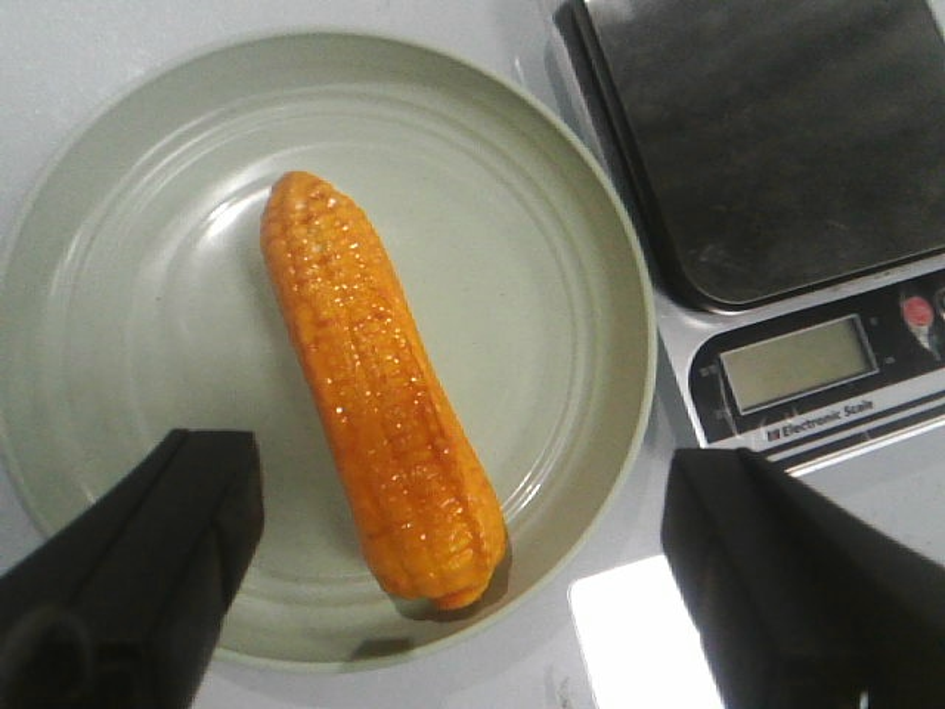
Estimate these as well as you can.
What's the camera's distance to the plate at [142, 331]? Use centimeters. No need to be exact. 23 centimeters.
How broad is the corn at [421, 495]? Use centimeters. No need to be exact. 3 centimeters.
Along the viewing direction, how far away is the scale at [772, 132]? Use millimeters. 252 millimeters.
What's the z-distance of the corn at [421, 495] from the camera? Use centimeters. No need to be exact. 20 centimeters.
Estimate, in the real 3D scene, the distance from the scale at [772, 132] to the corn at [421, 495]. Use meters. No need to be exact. 0.17 meters.
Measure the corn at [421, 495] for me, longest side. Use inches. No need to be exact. 5 inches.
